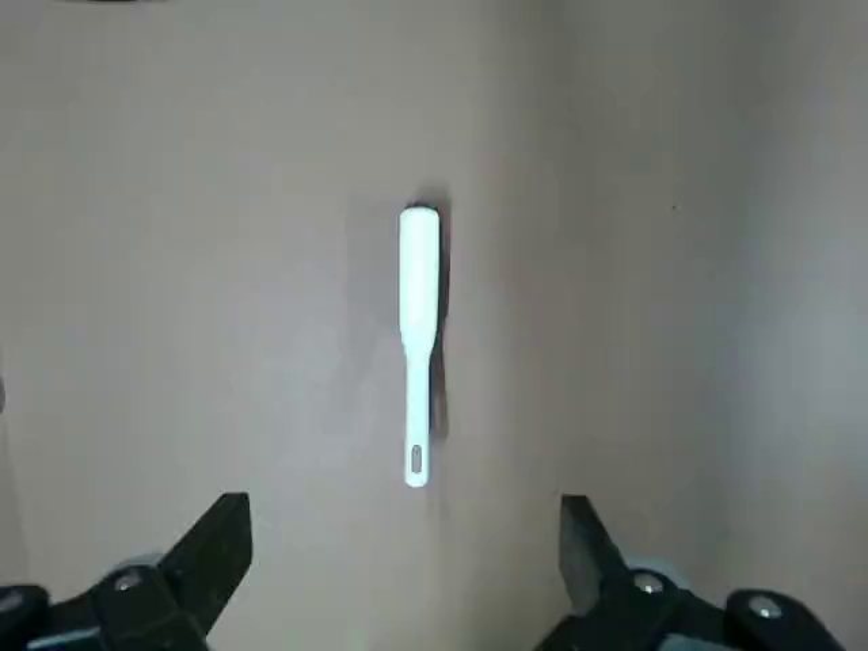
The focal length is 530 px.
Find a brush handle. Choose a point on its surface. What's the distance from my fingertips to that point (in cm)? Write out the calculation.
Where the fingertips would meet: at (408, 503), depth ≈ 15.6 cm
Brush handle: at (417, 455), depth ≈ 52.9 cm
Forward = object depth - fingertip depth = 52.9 - 15.6 = 37.3 cm
Right of the fingertips ≈ -1.1 cm
Down from the fingertips ≈ 7.2 cm
Straight-line distance = √(forward² + right² + down²) = √(37.3² + (-1.1)² + 7.2²) = 38.0 cm
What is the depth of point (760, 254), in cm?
56.8
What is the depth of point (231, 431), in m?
0.606
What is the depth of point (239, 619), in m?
0.645
